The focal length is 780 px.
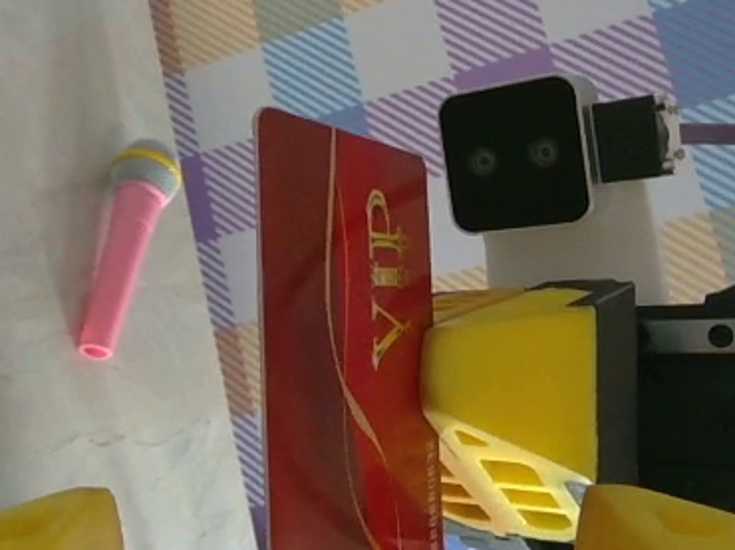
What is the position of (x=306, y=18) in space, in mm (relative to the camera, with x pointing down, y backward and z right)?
(-253, -757, -60)

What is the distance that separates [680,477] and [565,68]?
562 mm

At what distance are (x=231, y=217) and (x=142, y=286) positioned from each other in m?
0.191

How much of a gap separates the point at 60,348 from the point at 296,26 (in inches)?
16.32

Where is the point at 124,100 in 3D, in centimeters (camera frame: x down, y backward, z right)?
(-14.6, -63.8, -20.4)

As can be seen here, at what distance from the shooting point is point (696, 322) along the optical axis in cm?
19.8

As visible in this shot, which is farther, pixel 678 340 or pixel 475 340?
pixel 678 340

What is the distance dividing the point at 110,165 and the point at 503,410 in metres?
0.517

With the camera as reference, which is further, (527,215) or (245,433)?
(245,433)

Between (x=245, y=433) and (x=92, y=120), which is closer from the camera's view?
(x=92, y=120)

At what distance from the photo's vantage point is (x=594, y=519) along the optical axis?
0.295 ft

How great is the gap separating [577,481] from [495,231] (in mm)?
103

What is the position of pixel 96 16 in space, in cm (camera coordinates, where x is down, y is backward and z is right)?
(-21.3, -62.5, -22.4)

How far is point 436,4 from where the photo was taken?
2.368 ft

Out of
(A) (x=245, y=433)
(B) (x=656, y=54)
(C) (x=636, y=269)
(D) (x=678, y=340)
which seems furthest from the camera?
(A) (x=245, y=433)

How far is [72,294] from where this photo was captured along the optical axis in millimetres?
521

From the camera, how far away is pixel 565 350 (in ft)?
0.485

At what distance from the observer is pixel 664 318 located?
0.203m

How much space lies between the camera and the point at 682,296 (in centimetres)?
67.0

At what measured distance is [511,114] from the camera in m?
0.221

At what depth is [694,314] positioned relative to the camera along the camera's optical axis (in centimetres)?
20.1

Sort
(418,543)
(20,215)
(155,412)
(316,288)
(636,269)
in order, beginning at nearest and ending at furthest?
(316,288) → (418,543) → (636,269) → (20,215) → (155,412)
